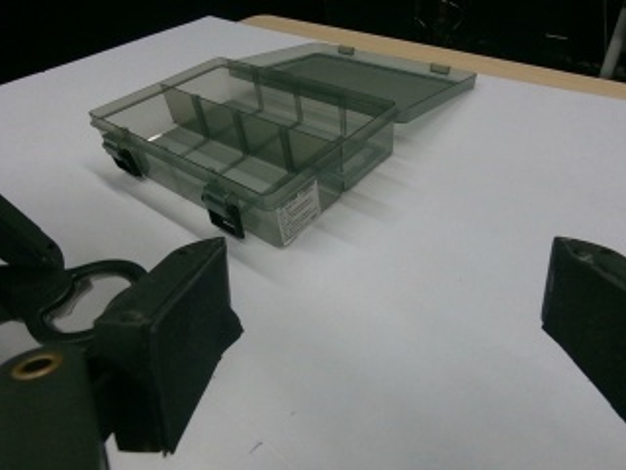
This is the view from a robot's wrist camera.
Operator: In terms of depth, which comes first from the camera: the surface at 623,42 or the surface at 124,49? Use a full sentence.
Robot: From the camera's viewpoint, the closer of the surface at 623,42 and the surface at 124,49 is the surface at 124,49.
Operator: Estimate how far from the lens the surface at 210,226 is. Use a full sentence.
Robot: The surface at 210,226 has a depth from the camera of 11.2 inches.
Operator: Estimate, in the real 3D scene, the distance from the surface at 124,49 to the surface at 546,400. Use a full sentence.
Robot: The distance separating the surface at 124,49 and the surface at 546,400 is roughly 23.8 inches.
